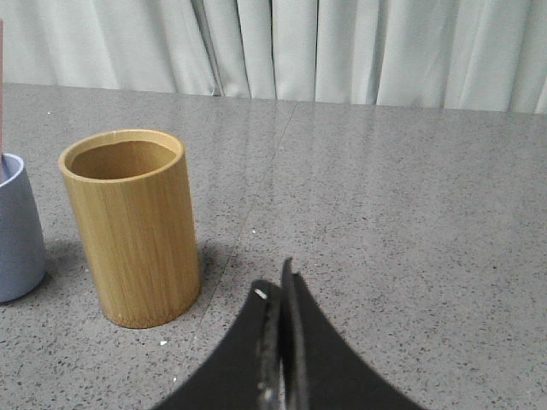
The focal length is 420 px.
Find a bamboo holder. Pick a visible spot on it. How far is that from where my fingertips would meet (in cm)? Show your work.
Where the fingertips would meet: pixel (281, 310), depth ≈ 11.7 cm
Bamboo holder: pixel (128, 241), depth ≈ 28.0 cm
Forward = object depth − fingertip depth = 28.0 − 11.7 = 16.3 cm
Right of the fingertips ≈ -9.7 cm
Down from the fingertips ≈ -0.1 cm
Straight-line distance = √(forward² + right² + down²) = √(16.3² + (-9.7)² + (-0.1)²) = 19.0 cm
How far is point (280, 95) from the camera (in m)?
0.769
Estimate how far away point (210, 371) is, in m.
0.071
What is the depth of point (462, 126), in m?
0.654
